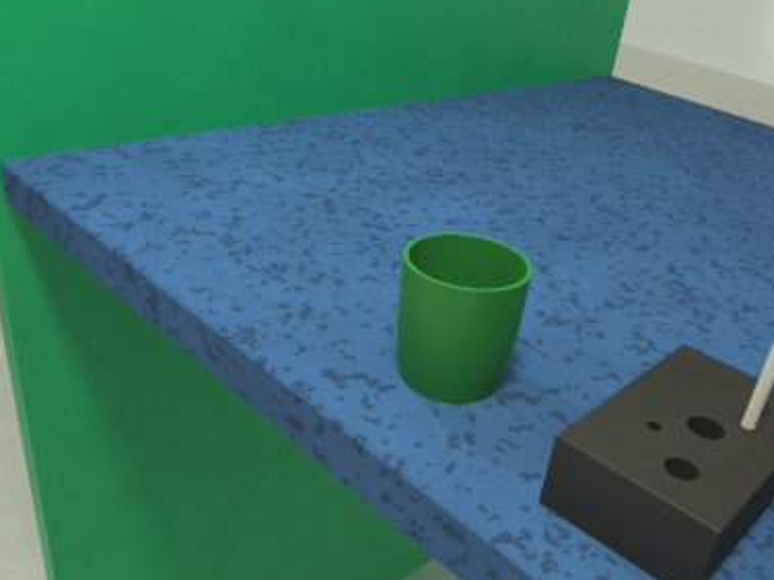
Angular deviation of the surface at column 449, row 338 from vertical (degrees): 2
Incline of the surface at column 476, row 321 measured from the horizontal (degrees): 89
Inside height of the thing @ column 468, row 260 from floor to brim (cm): 5
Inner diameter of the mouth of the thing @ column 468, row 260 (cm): 5
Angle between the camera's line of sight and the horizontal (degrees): 28
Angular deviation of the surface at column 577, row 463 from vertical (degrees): 1
